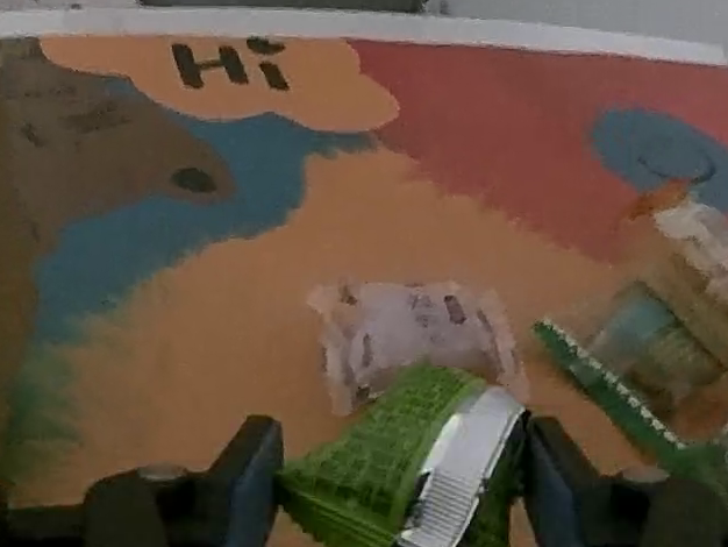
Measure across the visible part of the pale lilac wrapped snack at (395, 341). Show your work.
Real span ≈ 5.9 cm
Edge pixels: (322, 352), (509, 324)
Span in the image = √((509 − 322)² + (352 − 324)²) = 189 px
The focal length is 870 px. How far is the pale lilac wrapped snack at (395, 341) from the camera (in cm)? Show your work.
Distance = focal length × real span / span in the image = 870 × 5.9 / 189 = 27.2 cm
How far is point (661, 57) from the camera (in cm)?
53.2
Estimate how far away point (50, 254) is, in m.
0.274
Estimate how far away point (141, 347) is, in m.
0.254
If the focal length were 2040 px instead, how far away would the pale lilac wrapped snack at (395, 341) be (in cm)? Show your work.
Distance = focal length × real span / span in the image = 2040 × 5.9 / 189 = 63.7 cm
